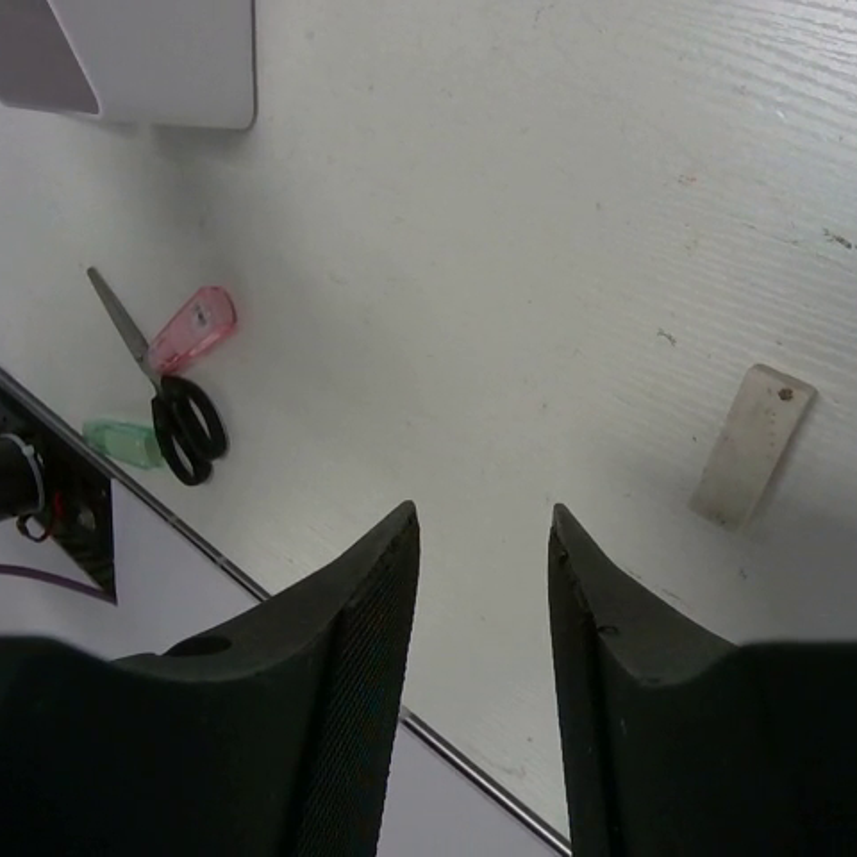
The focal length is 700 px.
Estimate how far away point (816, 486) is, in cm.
22.5
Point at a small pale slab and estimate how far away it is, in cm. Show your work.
Pixel: (754, 449)
Endpoints: (714, 519), (786, 374)
Apparent size = sqrt((786 - 714)**2 + (519 - 374)**2) = 162 px
Real size ~ 5.4 cm
Depth = focal length * real size / apparent size = 700 * 5.4 / 162 = 23.3 cm
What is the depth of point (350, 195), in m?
0.304
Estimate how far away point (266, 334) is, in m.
0.362
